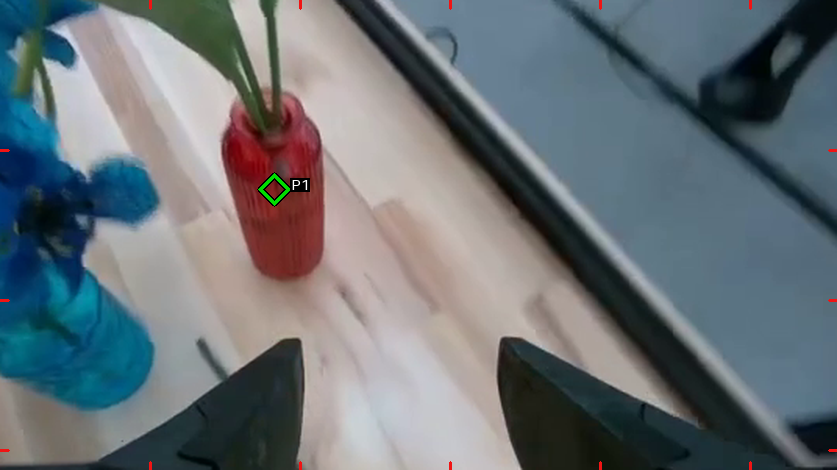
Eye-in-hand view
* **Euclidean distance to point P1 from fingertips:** 16.7 centimeters.
